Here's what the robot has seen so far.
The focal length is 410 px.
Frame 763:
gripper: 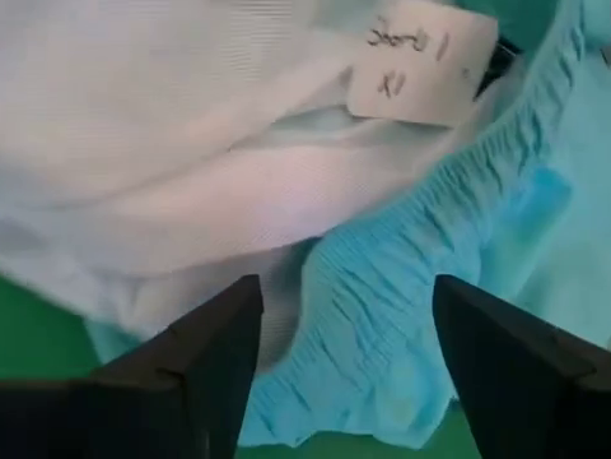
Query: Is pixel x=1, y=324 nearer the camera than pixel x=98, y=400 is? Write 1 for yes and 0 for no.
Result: 0
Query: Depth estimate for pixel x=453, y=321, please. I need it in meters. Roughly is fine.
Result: That's 0.09 m.
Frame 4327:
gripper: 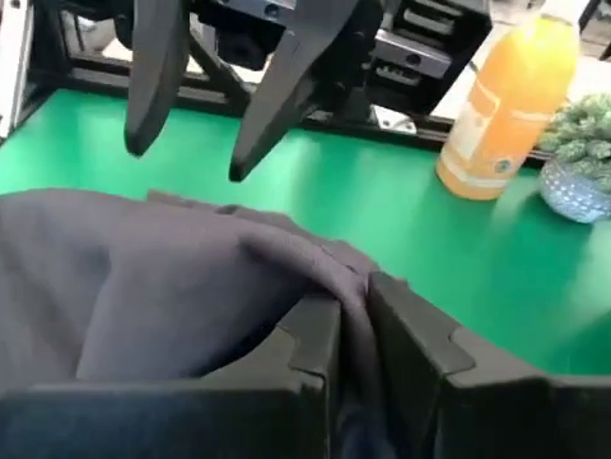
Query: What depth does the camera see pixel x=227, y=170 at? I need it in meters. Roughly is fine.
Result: 0.44 m, roughly.
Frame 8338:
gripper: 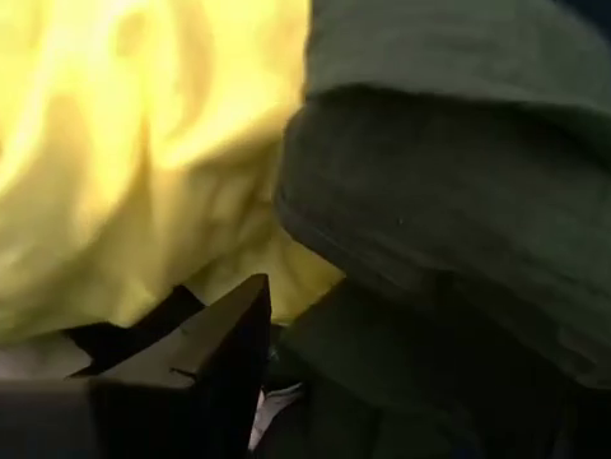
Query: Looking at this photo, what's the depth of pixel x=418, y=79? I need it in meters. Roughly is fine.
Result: 0.09 m.
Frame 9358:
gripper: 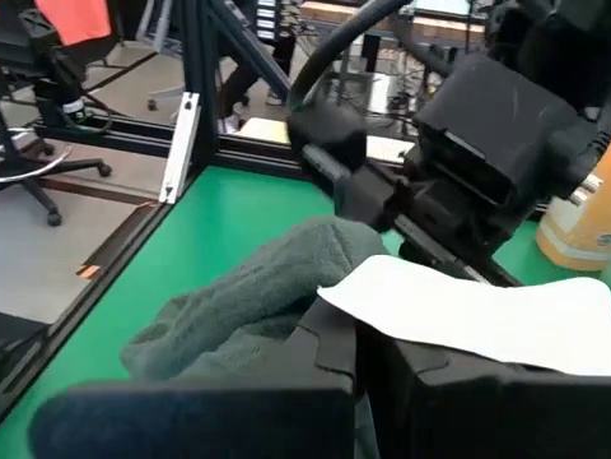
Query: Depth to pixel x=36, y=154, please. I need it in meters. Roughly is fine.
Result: That's 2.13 m.
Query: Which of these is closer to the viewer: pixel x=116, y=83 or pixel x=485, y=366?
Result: Pixel x=485, y=366, I think.
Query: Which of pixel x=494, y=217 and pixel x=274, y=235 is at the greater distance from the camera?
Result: Pixel x=274, y=235 is more distant.
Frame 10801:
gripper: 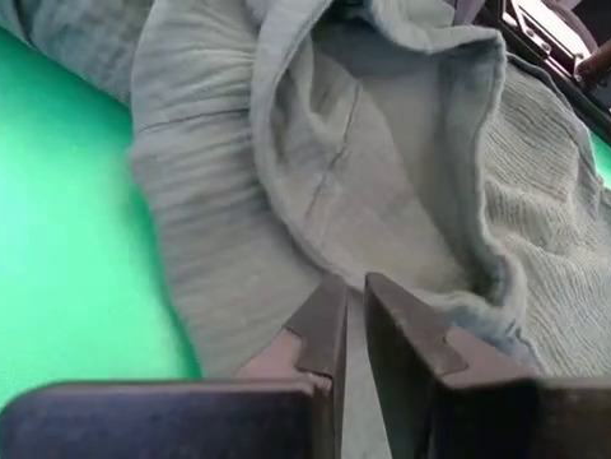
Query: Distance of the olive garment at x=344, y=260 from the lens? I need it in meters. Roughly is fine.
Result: Close to 0.19 m.
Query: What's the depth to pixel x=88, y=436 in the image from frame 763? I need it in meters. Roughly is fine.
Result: About 0.04 m from the camera.
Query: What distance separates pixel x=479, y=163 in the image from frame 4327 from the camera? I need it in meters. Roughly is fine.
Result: That's 0.45 m.
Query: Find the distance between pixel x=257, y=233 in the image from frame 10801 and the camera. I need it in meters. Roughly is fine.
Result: 0.18 m, roughly.
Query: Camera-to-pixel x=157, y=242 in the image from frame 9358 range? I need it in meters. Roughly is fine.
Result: The camera is 0.49 m from pixel x=157, y=242 in the image from frame 9358.
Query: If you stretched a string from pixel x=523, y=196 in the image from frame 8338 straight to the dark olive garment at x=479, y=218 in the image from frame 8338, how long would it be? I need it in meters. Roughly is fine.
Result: 0.01 m or so.
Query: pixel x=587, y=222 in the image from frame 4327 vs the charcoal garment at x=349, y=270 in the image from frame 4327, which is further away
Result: Pixel x=587, y=222 in the image from frame 4327 is the more distant one.
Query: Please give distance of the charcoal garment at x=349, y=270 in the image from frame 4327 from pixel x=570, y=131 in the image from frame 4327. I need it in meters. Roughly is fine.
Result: Somewhere around 0.46 m.
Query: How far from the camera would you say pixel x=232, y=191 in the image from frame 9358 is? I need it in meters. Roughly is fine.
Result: About 0.58 m from the camera.
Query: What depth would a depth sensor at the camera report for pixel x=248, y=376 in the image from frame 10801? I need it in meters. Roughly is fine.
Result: Looks like 0.06 m.
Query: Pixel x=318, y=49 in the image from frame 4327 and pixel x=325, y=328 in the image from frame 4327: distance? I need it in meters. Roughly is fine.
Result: Around 0.10 m, point to point.
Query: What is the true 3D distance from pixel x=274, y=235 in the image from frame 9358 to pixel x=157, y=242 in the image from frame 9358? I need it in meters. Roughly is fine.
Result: It comes to 0.14 m.
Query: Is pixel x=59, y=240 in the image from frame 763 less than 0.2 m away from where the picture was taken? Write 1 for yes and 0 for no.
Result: 1
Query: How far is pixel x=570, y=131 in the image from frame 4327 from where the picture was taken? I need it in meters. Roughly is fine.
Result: I'd say 0.44 m.
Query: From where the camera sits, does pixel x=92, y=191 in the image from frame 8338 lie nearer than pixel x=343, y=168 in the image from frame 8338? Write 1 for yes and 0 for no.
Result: 0
